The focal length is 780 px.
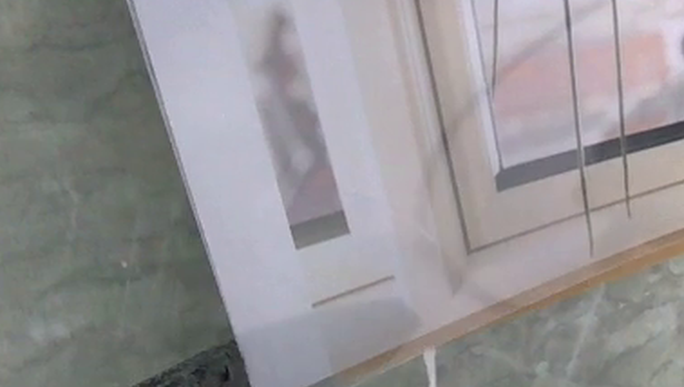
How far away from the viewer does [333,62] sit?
175 mm

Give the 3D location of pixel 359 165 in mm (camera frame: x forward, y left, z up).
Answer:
(181, -5, 6)

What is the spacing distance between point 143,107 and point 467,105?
7.0cm

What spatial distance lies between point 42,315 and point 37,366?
0.44 inches

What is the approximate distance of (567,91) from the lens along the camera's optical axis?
193mm

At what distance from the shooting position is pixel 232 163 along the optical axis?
17.2 cm

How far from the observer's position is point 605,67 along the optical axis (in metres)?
0.194

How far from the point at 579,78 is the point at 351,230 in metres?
0.069

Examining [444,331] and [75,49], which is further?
[444,331]

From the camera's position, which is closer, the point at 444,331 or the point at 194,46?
the point at 194,46

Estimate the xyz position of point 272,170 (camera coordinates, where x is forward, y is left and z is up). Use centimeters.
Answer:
(17.5, 1.4, 0.4)

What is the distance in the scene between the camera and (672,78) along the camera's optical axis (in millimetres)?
200

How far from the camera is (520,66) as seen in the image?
188 mm

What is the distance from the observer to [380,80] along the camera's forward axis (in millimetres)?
179

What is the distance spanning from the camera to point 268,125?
0.173 metres

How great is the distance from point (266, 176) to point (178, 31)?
0.033 meters

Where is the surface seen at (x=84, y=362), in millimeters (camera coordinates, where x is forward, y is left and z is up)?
(181, 54, -37)

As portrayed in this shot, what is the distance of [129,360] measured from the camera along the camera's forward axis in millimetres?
183

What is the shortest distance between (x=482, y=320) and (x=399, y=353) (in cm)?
2.4

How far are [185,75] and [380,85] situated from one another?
0.041 metres
